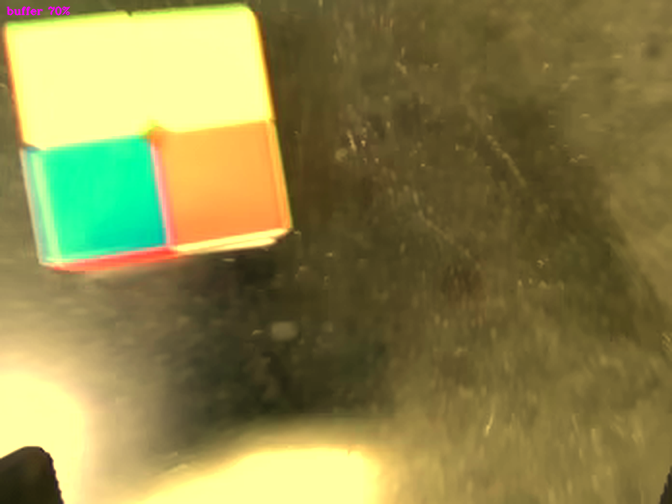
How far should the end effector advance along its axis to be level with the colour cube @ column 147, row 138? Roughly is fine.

Still 0.05m.

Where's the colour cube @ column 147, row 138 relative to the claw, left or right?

Left for the colour cube @ column 147, row 138.

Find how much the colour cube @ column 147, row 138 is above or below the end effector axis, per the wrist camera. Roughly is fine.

Moving 0.04m up aligns it.

